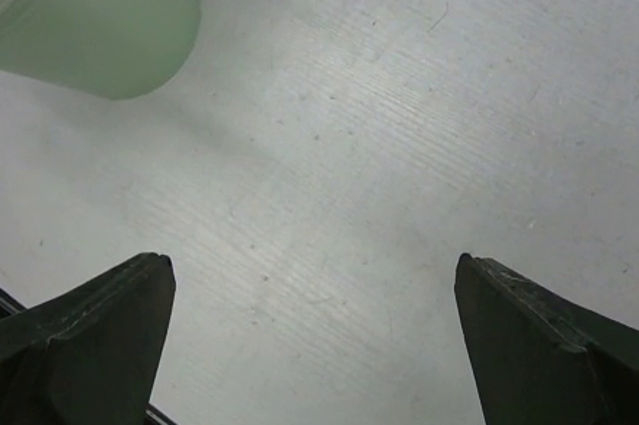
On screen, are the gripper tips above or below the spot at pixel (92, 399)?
above

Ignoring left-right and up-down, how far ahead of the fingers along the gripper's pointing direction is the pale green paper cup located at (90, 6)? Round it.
about 14 cm

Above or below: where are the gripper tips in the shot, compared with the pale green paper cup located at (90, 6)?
below

